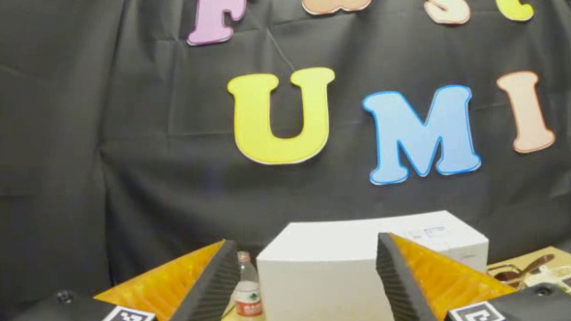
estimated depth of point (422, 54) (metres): 0.92
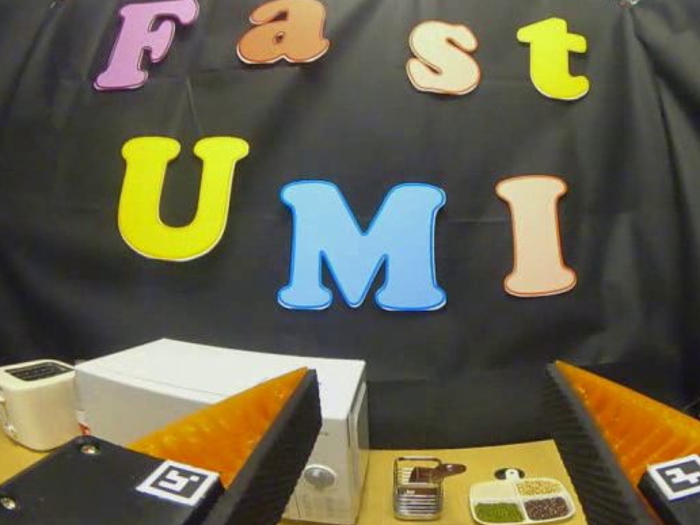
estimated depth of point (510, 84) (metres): 0.90
